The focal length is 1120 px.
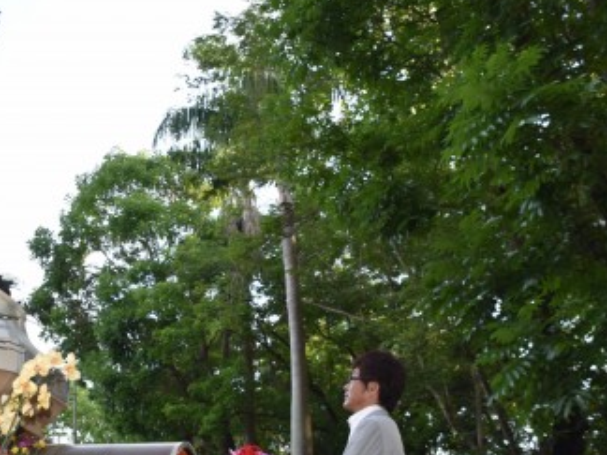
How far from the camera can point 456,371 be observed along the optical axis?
1854 centimetres

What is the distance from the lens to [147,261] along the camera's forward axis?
25546 millimetres

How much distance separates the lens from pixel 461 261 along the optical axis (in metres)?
9.08

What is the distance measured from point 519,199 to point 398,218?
2431mm

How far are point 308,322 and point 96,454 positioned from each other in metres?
16.5

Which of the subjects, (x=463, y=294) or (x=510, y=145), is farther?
(x=463, y=294)

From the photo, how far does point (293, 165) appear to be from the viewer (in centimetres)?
1118

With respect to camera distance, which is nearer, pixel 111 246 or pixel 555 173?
pixel 555 173

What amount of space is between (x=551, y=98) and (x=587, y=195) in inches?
28.8

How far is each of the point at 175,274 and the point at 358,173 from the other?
14.7 m

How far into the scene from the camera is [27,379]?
429cm

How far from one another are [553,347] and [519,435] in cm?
1153

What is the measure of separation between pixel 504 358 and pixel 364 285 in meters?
12.6

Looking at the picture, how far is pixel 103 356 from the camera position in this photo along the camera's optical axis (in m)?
24.7

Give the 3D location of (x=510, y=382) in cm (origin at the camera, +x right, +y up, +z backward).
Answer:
(149, -112, -817)

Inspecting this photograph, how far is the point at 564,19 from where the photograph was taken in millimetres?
8809

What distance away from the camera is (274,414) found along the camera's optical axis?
23.0 m

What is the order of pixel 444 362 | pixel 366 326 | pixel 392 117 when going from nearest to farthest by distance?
1. pixel 392 117
2. pixel 444 362
3. pixel 366 326

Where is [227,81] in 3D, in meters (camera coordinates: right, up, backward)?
(-1.55, 2.98, -22.90)

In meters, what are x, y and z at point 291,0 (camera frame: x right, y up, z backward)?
(-0.12, 2.09, -10.42)

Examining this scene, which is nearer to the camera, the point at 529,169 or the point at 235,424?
the point at 529,169

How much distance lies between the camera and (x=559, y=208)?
808 cm

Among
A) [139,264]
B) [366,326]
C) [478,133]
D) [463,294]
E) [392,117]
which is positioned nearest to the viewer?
[478,133]
